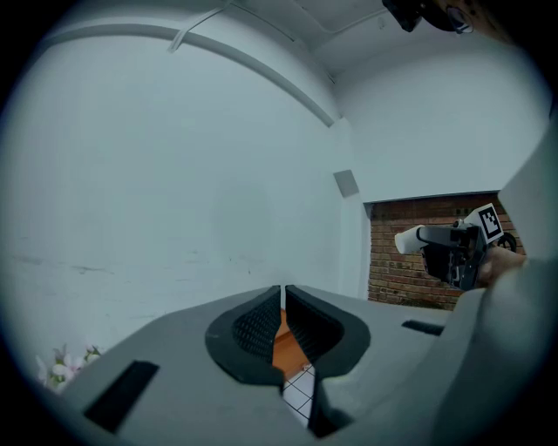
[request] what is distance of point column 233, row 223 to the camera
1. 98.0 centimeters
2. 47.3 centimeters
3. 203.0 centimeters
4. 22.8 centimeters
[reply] 2
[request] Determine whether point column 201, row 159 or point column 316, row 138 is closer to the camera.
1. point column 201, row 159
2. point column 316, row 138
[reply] 1
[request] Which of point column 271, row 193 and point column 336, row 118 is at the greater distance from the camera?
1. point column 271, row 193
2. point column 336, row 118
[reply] 2
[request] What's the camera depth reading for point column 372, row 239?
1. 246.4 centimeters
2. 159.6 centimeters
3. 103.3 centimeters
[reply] 3
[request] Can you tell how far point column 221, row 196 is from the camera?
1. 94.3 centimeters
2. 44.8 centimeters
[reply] 2
